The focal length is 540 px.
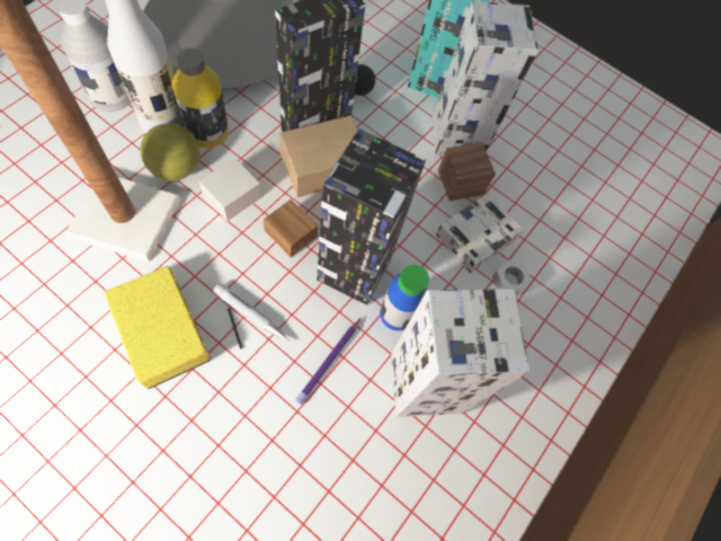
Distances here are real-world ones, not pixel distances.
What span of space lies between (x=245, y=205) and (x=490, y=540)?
0.474 meters

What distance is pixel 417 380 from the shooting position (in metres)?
0.490

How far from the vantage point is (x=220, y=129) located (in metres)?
0.701

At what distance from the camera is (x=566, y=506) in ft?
2.210

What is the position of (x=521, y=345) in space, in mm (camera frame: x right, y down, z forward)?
(130, 60, 435)

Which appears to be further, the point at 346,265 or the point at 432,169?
the point at 432,169

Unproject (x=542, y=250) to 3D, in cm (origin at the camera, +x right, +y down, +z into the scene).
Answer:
(23.9, -2.6, 70.8)

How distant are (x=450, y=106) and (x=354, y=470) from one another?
451 millimetres

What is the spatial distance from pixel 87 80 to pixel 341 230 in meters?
0.413

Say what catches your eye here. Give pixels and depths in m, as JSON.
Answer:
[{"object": "marker", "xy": [248, 310], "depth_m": 0.619}, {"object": "pencil", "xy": [327, 363], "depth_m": 0.609}, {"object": "block", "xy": [465, 171], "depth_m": 0.685}, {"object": "box", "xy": [457, 351], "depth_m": 0.427}]

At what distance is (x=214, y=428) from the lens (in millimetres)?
576

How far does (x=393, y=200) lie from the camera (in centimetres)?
46.5

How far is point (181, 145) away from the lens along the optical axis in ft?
2.127

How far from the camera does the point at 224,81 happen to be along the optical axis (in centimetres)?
75.2

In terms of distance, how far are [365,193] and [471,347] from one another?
0.157 meters

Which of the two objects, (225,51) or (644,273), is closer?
(644,273)

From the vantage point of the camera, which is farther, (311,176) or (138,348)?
(311,176)

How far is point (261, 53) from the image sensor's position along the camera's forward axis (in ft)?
2.601
